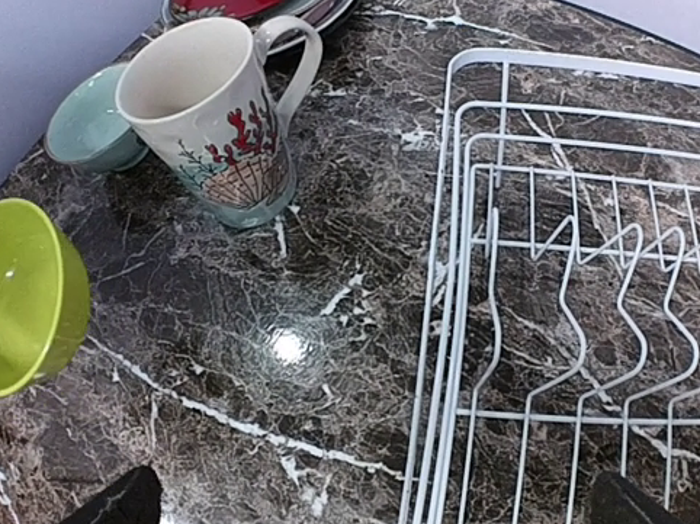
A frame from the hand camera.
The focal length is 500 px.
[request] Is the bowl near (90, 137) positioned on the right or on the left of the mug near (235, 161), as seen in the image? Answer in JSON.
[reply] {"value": "left"}
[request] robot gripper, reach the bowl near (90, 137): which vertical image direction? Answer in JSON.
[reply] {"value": "up"}
